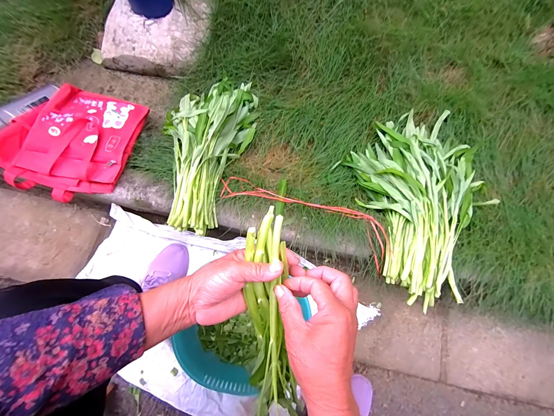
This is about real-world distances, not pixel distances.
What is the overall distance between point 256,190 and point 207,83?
37.1 cm

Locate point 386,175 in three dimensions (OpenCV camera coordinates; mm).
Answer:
(268, -79, 625)

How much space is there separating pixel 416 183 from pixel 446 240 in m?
0.145

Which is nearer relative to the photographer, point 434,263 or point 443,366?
point 434,263

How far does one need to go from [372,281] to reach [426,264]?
7.37 inches

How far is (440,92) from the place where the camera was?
0.685 metres

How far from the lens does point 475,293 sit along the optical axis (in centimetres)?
60.6

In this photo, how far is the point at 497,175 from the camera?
721 mm

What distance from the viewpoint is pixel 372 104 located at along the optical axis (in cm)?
74.0

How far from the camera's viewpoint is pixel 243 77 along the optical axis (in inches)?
28.76

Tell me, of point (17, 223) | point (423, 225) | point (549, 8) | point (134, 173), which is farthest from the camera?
point (549, 8)

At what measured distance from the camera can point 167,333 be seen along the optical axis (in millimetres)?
274

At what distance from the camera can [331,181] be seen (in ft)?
2.197

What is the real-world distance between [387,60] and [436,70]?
18.4 centimetres

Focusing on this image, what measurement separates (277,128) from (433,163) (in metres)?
0.400

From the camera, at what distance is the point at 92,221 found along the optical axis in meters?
0.753

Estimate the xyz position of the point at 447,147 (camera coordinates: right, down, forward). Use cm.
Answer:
(45.5, -16.1, 68.1)

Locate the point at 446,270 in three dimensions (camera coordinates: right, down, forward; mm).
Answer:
(383, 141, 574)

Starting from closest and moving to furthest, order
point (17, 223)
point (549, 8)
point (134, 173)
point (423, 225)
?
1. point (423, 225)
2. point (134, 173)
3. point (17, 223)
4. point (549, 8)

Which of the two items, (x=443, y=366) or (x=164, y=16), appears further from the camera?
(x=164, y=16)

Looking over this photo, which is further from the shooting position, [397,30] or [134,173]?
[397,30]

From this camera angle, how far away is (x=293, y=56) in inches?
29.55

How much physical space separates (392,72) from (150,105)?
0.756 m
